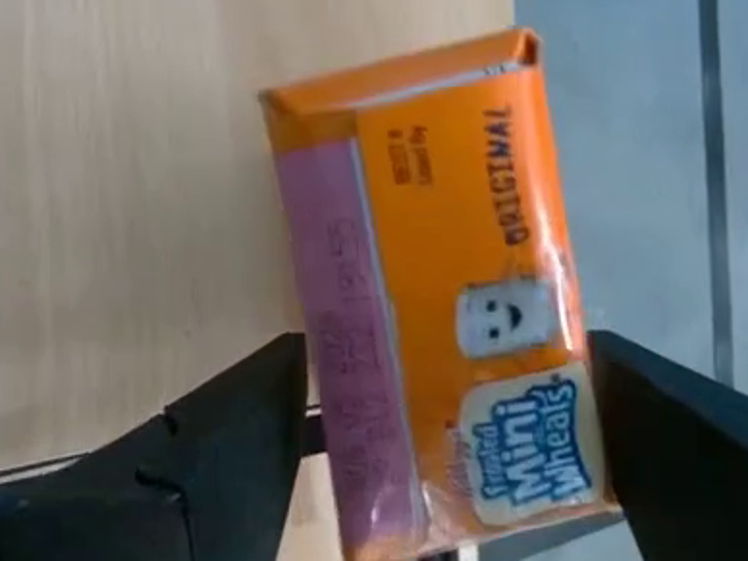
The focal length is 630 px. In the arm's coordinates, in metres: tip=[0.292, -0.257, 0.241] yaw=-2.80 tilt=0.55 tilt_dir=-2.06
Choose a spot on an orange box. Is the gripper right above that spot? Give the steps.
Orange box: pixel (409, 135)
Where the gripper would land: (454, 354)
Offset right in the image ≈ -0.017 m
Offset up in the image ≈ 0.034 m
Image right, in the arm's axes = (cos(yaw), sin(yaw)) = (cos(-2.80), sin(-2.80)) = (-0.942, -0.335)
Image up, in the arm's axes = (-sin(yaw), cos(yaw)) = (0.335, -0.942)
Move = offset right × image right + offset up × image up = -0.017 × (-0.942, -0.335) + 0.034 × (0.335, -0.942) = (0.027, -0.026) m
New position = tip + move = (0.292, -0.257) + (0.027, -0.026) = (0.319, -0.283) m
Length of the move = √(0.027² + (-0.026)²) = 0.037 m
Lined up (within 0.02 m)? 0.037 ≥ 0.02, so no
